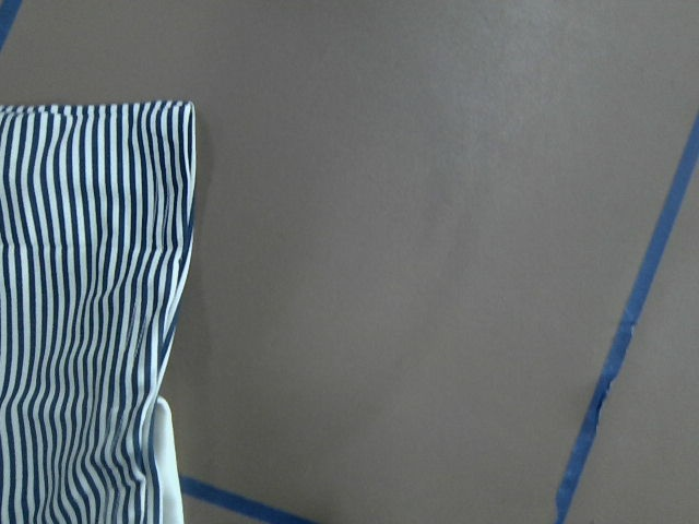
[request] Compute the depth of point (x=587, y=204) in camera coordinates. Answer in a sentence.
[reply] As far as I can tell, point (x=587, y=204) is 29.9 cm from the camera.
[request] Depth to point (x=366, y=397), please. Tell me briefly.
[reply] Point (x=366, y=397) sits 28.8 cm from the camera.
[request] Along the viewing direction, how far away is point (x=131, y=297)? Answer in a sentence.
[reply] From where the picture was taken, point (x=131, y=297) is about 26.9 cm away.
